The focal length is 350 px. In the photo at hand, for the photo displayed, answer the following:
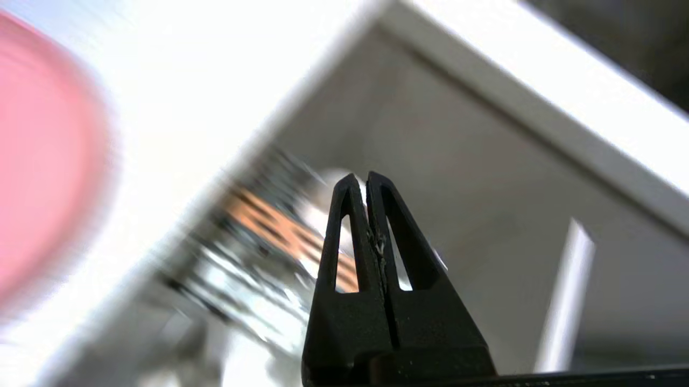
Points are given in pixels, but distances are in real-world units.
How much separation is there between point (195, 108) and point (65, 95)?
75 millimetres

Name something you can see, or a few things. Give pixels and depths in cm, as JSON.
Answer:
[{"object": "blurred pink disc", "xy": [43, 162], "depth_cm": 20.2}]

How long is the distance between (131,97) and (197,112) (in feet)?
0.142

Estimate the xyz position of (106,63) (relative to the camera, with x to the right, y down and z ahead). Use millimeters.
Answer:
(-162, -92, 238)

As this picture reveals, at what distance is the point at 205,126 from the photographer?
0.238 m

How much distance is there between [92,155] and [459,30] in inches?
12.96

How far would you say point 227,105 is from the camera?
0.814ft

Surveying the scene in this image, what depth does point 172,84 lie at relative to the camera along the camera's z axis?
0.801 ft

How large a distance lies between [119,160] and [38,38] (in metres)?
0.094

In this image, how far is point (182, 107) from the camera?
240 millimetres

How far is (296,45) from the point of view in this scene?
283mm

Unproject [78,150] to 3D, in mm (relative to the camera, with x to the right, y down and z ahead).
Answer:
(-158, -28, 207)

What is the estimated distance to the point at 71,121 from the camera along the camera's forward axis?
8.34 inches

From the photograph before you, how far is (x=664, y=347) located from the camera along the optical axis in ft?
1.229

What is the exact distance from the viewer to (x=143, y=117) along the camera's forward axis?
9.06 inches
